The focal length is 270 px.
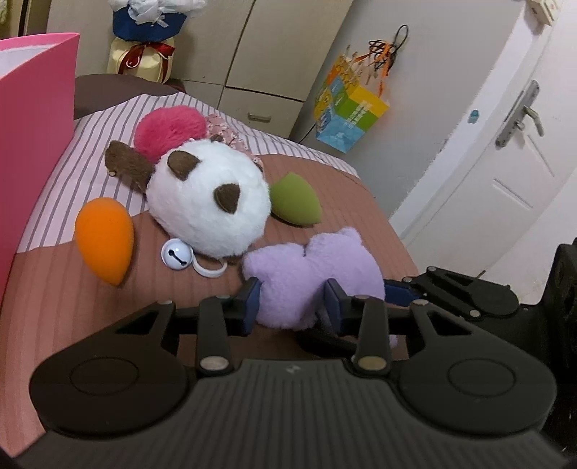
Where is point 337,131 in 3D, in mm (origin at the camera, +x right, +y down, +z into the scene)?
(123, -247, 692)

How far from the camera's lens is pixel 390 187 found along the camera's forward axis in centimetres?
64.7

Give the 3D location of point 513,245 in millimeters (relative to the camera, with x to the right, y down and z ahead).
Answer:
(1163, 122, 1048)

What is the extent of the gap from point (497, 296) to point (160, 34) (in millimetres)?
766

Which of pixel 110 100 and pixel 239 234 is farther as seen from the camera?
pixel 110 100

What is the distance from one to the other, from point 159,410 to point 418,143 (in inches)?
26.07

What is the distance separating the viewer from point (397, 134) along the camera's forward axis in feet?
2.054

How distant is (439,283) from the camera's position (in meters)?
0.181

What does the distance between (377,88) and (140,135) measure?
0.640 m

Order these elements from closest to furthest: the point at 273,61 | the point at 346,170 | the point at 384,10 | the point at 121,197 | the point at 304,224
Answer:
the point at 121,197, the point at 304,224, the point at 346,170, the point at 384,10, the point at 273,61

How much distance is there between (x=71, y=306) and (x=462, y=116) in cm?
66.6

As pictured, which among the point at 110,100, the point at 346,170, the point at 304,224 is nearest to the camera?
the point at 304,224

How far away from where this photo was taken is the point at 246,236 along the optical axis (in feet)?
0.529

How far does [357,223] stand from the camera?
29.5 cm

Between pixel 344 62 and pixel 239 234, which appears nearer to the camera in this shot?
pixel 239 234

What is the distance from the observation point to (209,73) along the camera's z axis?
31.91 inches

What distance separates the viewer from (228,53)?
0.777 meters

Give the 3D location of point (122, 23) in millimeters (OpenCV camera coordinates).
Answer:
(-390, -460, 395)

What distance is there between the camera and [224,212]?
148 mm

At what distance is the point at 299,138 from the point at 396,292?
106.3cm

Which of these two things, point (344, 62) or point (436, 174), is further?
point (344, 62)

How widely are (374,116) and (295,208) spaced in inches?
21.06

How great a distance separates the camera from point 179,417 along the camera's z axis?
0.041 meters
